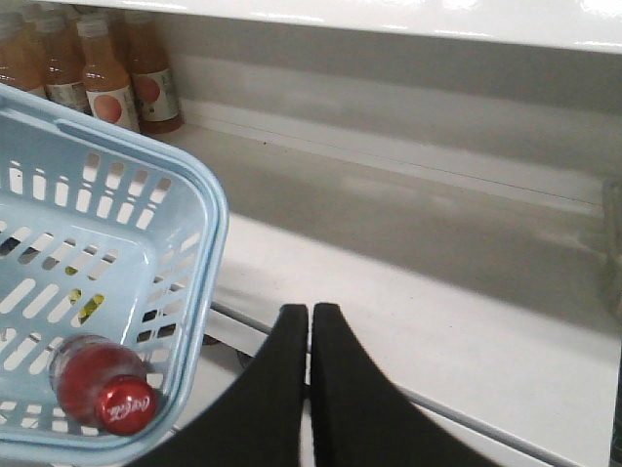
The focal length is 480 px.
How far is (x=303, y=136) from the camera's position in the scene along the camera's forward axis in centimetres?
73.9

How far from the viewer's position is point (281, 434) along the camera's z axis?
0.07 meters

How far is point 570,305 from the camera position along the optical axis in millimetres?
451

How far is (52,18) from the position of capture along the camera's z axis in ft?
2.36

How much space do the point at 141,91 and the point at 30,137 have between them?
0.48 m

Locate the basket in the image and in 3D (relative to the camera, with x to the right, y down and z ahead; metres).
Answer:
[186,208], at (-0.095, -0.019, 0.368)

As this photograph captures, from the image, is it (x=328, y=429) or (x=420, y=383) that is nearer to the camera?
(x=328, y=429)

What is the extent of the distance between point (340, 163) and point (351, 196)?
9.7 cm

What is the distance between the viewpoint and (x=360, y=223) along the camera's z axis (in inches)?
22.92

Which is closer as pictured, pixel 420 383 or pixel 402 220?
pixel 420 383

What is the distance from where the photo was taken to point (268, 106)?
74.4cm

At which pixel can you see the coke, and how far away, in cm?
(102, 385), 30.0 cm

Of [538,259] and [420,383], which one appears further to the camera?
[538,259]

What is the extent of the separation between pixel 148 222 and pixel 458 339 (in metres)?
0.29

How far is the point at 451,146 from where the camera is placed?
2.024ft

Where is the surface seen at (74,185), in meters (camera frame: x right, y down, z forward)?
(-0.196, -0.040, 0.401)

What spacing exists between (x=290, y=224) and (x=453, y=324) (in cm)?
23.3

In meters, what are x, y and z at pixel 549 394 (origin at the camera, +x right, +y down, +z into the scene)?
(0.181, 0.122, 0.372)

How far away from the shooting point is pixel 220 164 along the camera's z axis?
2.374 ft
